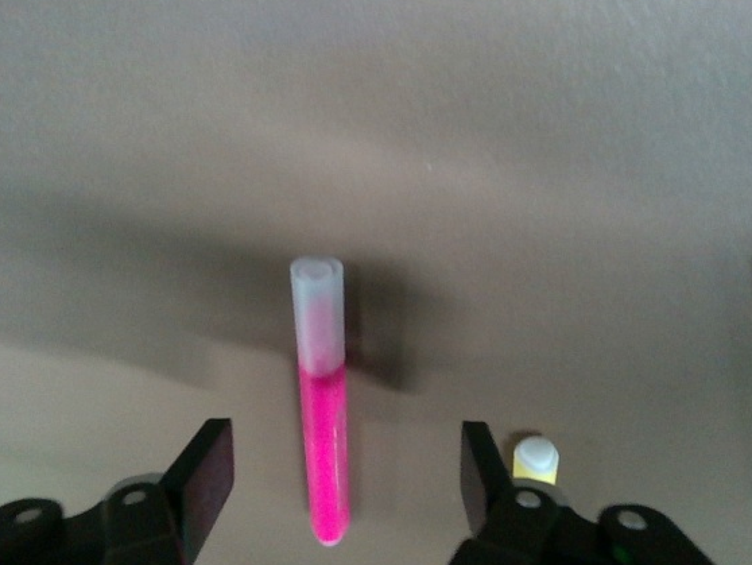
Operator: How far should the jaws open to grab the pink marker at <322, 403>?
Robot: about 0.016 meters
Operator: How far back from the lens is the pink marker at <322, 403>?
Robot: about 0.174 meters
